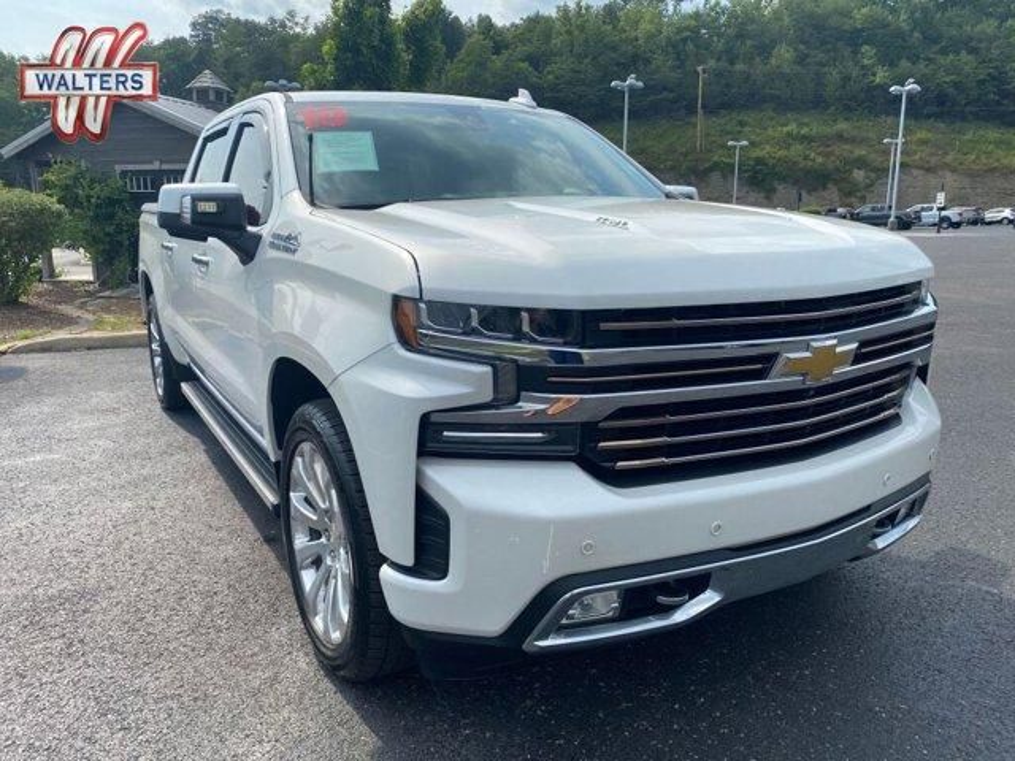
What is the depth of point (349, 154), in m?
3.428
